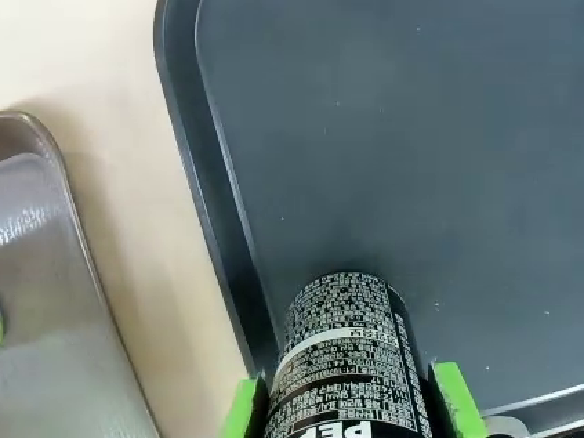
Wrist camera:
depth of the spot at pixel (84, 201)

Along the camera's viewing axis, the spot at pixel (84, 201) is 0.219 m out.

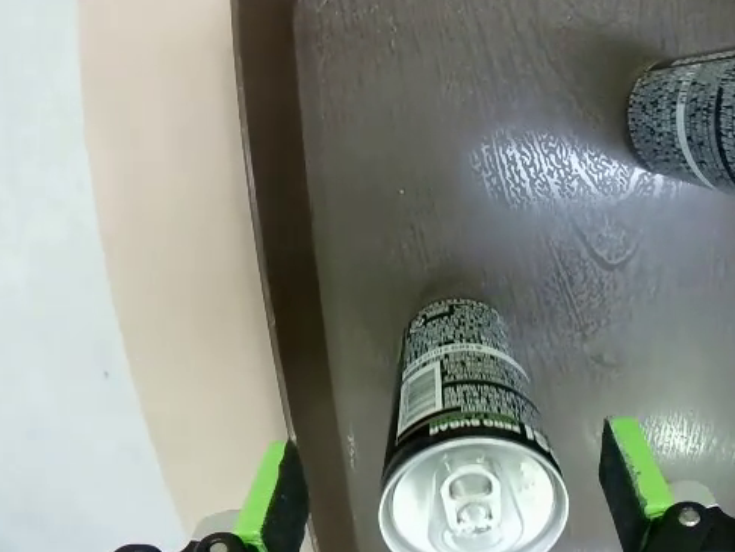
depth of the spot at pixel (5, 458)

Along the camera's viewing axis, the spot at pixel (5, 458) is 0.306 m out.

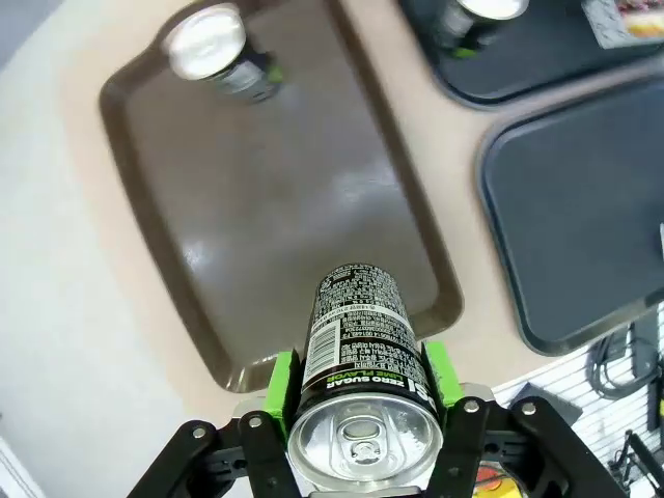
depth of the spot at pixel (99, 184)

Along the camera's viewing axis, the spot at pixel (99, 184) is 0.382 m out.

